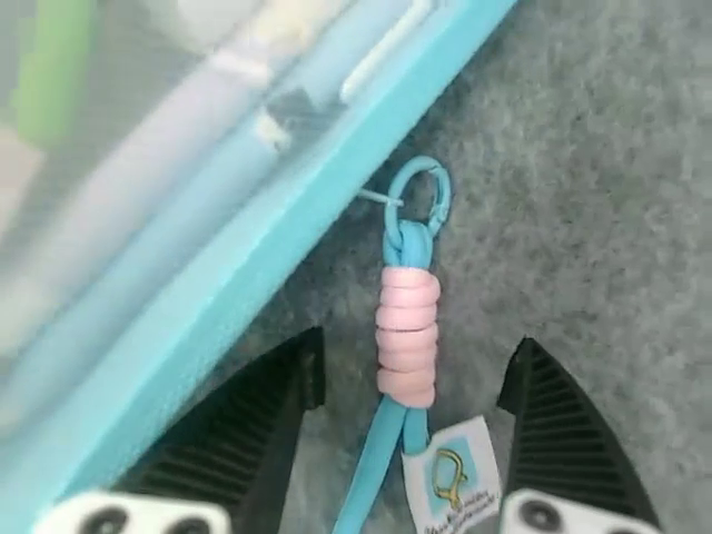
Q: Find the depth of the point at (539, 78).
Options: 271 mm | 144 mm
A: 144 mm
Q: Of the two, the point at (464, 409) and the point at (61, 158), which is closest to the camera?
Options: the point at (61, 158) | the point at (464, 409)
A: the point at (61, 158)
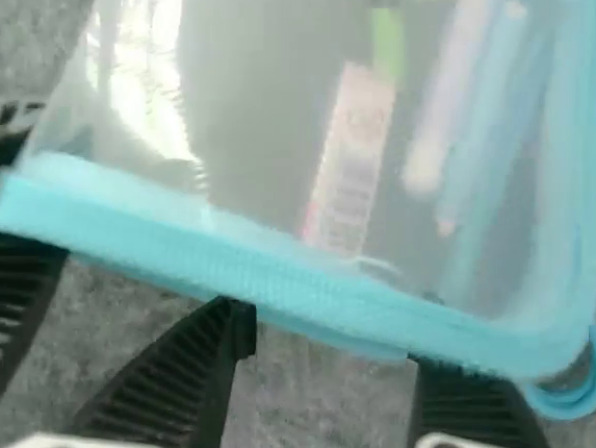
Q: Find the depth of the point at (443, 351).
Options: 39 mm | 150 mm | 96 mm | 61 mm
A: 96 mm
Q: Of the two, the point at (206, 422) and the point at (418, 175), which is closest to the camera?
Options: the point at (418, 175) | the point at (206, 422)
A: the point at (206, 422)
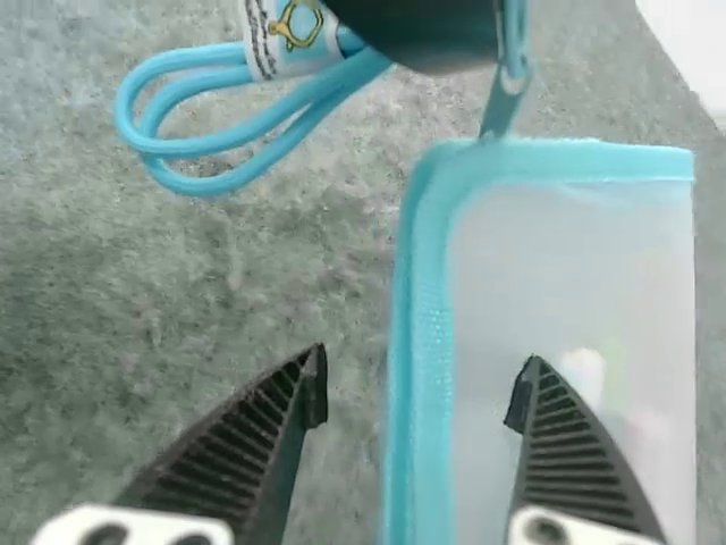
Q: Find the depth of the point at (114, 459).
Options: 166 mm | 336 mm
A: 166 mm
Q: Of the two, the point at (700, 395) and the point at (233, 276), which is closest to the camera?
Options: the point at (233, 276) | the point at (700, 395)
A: the point at (233, 276)
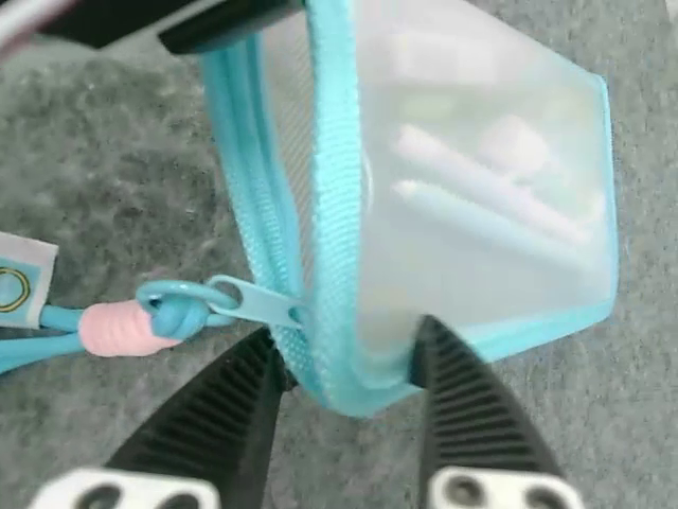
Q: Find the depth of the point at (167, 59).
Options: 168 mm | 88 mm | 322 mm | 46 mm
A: 168 mm
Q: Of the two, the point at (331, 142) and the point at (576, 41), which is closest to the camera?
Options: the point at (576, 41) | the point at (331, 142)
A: the point at (331, 142)
